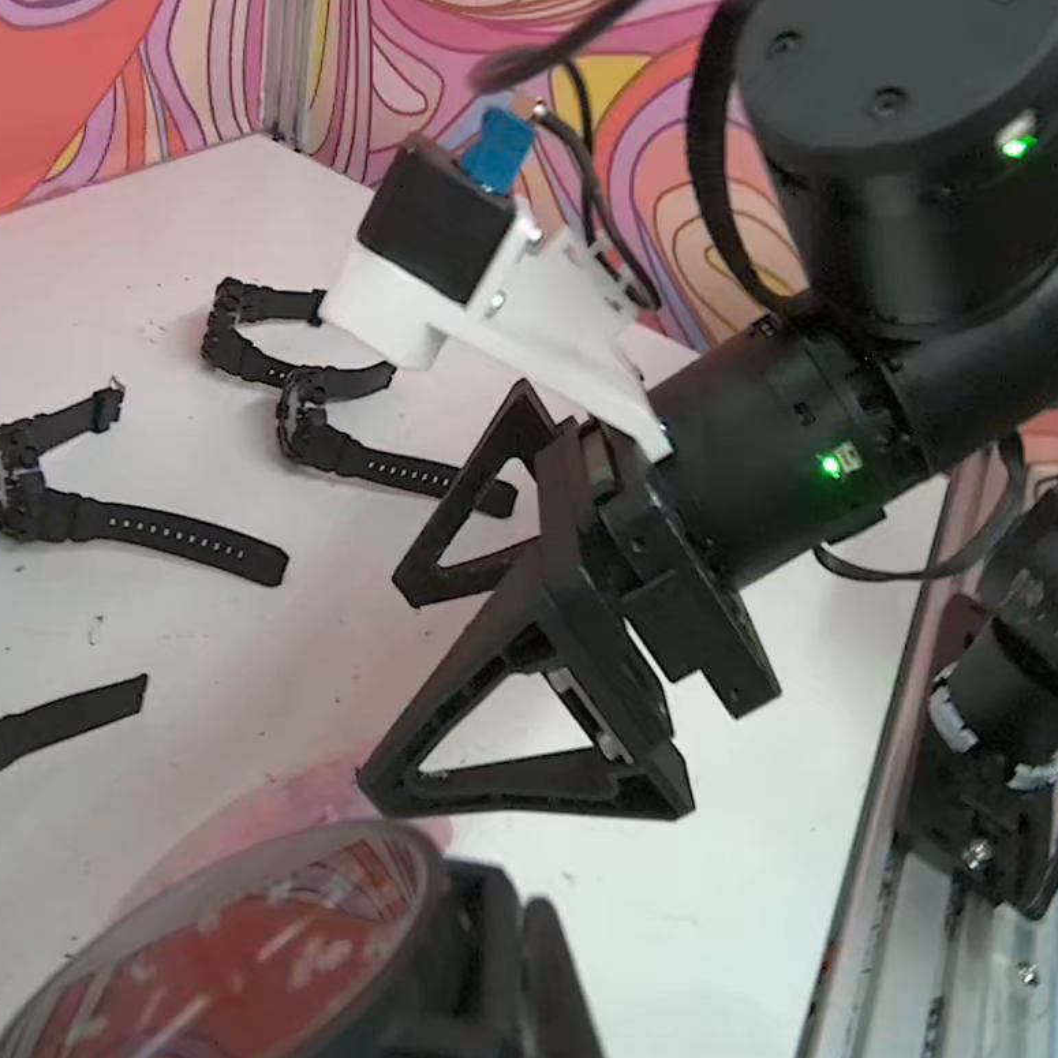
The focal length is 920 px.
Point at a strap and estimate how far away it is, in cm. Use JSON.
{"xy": [131, 524], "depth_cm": 47.1}
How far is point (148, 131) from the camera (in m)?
0.842
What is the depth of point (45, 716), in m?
0.371
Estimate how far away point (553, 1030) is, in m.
0.074
